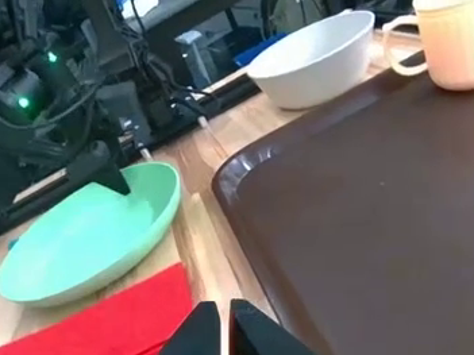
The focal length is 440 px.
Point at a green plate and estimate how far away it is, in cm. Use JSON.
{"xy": [96, 234], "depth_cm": 58.4}
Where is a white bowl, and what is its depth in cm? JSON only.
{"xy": [312, 65], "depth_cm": 51.7}
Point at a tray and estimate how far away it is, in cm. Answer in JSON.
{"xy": [411, 203], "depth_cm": 34.5}
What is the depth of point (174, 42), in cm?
102.0
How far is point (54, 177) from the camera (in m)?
0.893
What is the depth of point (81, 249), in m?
0.573
